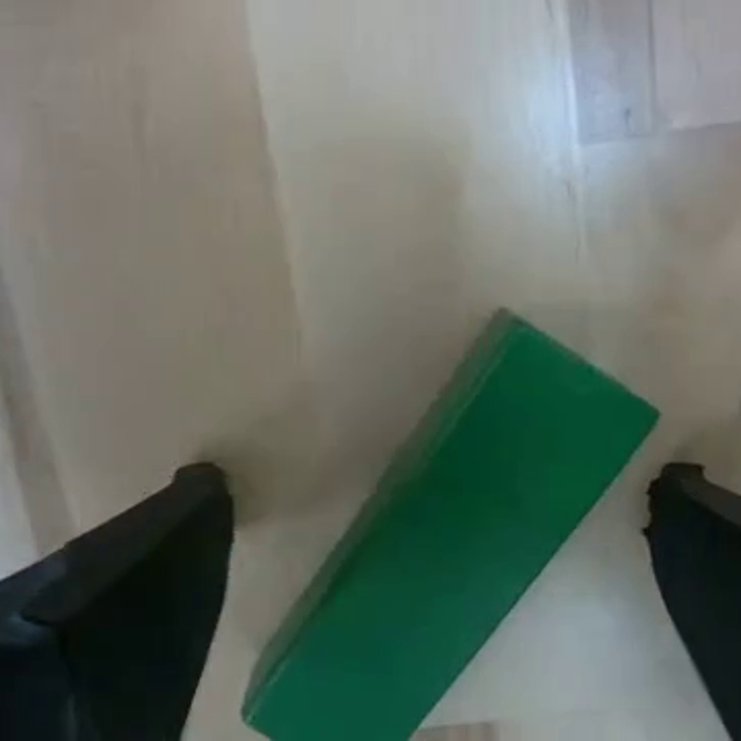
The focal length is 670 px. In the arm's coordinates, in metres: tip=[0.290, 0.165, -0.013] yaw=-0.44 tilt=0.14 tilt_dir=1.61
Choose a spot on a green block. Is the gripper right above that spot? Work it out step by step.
Green block: at (451, 530)
Spot straight below the gripper: (444, 493)
Error right in the picture ≈ 0.000 m
Error up in the picture ≈ 0.002 m
Picture right, in the arm's axes = (cos(yaw), sin(yaw)) = (cos(-0.44), sin(-0.44)) = (0.905, -0.426)
Picture up, in the arm's axes = (-sin(yaw), cos(yaw)) = (0.426, 0.905)
Move = error right × picture right + error up × picture up = 0.000 × (0.905, -0.426) + 0.002 × (0.426, 0.905) = (0.001, 0.002) m
Goal = tip + move = (0.290, 0.165) + (0.001, 0.002) = (0.291, 0.167) m
Distance to move = √(0.001² + 0.002²) = 0.002 m
Lined up (within 0.02 m)? 0.002 < 0.02, so yes
